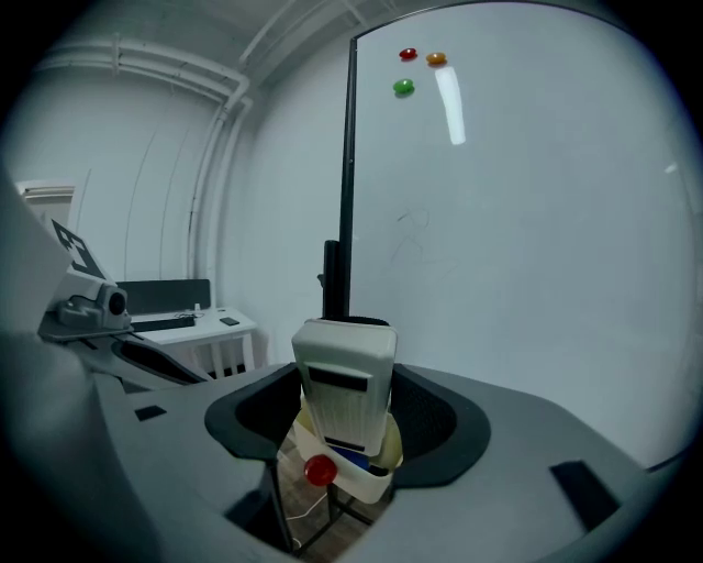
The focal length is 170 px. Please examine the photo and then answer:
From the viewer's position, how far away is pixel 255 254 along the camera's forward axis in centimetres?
112.8

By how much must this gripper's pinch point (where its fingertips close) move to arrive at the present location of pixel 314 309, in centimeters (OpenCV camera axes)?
(-15.4, 7.3, 67.6)

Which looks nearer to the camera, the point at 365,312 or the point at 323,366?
the point at 323,366

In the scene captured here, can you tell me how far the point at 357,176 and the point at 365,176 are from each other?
13 millimetres

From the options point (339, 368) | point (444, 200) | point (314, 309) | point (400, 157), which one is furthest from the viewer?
point (314, 309)

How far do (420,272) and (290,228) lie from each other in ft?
2.856

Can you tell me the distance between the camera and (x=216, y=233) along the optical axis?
3.919ft

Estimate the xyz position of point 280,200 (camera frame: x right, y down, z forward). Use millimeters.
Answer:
(-427, -523, 945)

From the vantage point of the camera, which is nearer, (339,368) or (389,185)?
(339,368)

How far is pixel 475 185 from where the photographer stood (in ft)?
0.403

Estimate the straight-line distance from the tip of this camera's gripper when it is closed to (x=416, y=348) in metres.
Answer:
0.101

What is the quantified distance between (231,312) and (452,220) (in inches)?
56.23

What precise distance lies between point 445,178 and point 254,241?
1305mm

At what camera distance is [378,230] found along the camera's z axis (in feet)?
0.617

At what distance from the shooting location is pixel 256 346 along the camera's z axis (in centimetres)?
117.7

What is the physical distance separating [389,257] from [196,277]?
1.618 metres

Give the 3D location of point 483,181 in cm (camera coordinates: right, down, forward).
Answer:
(12.9, -9.6, 11.7)

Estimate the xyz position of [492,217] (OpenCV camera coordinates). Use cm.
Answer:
(13.1, -6.0, 11.7)

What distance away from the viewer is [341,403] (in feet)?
0.248

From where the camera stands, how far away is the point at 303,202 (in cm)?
81.5

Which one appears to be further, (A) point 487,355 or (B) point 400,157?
(B) point 400,157

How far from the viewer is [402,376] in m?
0.071

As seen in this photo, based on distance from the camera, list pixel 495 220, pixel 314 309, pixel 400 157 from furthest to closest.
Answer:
1. pixel 314 309
2. pixel 400 157
3. pixel 495 220

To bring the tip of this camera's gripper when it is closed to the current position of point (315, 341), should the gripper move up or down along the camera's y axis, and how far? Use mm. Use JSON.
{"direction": "up", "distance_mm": 25}

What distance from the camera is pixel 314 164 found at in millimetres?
769

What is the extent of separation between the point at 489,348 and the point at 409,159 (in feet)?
0.703

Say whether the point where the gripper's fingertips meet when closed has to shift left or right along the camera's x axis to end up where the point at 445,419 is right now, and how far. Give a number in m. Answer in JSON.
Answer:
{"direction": "right", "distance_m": 0.041}
